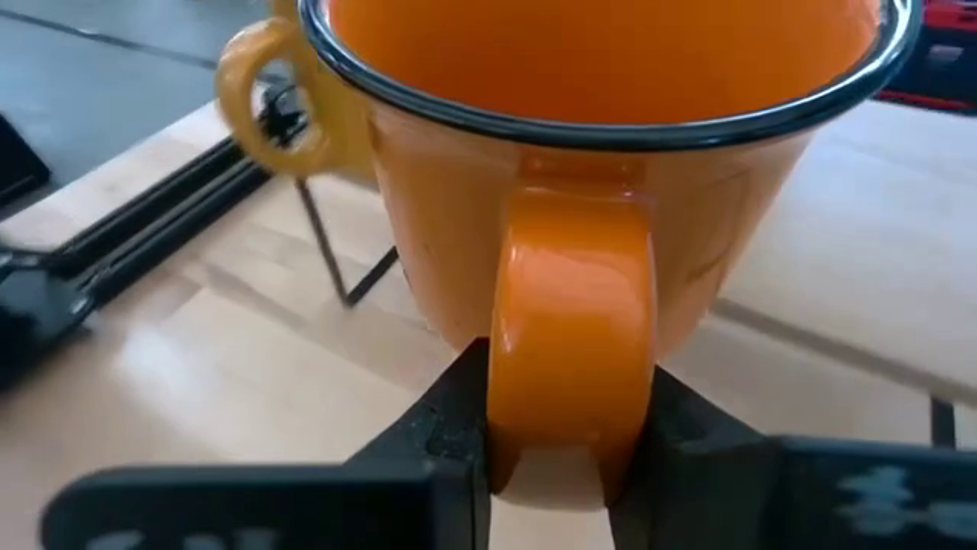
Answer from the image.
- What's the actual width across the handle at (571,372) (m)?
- My estimate is 0.024 m.
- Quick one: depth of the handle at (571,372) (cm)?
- It's roughly 7.0 cm from the lens.
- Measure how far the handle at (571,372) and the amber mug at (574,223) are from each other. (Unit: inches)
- Somewhere around 1.0 in.
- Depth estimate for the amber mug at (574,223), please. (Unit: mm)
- Approximately 81 mm.
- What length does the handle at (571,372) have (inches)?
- It comes to about 2.1 in.
